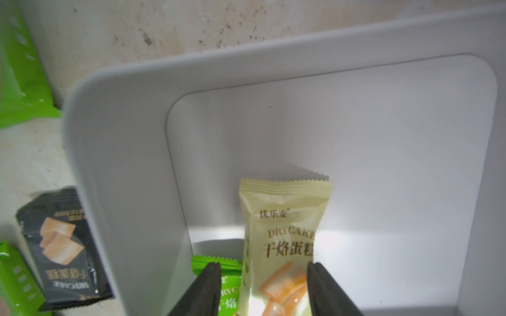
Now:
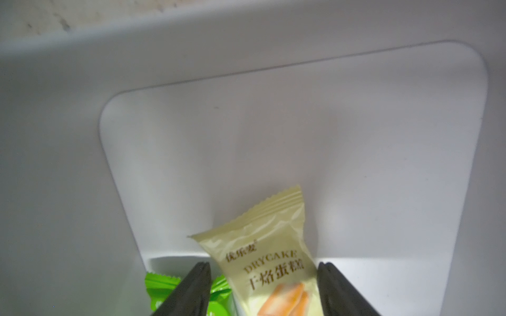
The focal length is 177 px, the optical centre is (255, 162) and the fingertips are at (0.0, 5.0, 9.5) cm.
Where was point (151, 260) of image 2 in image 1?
[197, 243]
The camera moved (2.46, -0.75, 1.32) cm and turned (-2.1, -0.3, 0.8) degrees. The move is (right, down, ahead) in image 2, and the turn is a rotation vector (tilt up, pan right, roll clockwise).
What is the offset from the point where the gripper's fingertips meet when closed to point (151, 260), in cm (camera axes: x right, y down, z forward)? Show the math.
Same point in image 1: (197, 243)
Lens distortion: small
With the camera's turn undone = (197, 243) rotated by (2.1, 0.3, -0.8) degrees = (200, 236)
Parallax in x = 200 − 151 = 49 px
Pixels from centre = 200 − 255 = -55 px
Depth = (focal length × move right − pixels from centre × move ahead) ÷ parallax = (177 × 2.46 − (-55) × 1.32) ÷ 49 = (435.42 − (-72.6)) ÷ 49 = 508.02 ÷ 49 = 10.4 cm
Right of the camera ≈ -6.1 cm
Down from the camera ≈ 5.4 cm
From the fingertips = (right, down, depth) − fingertips = (-6.1, 5.4, 10.4) − (0.0, 5.0, 9.5) = (-6.1, 0.4, 0.9) cm
If I closed now, would that point be between the fingertips? no
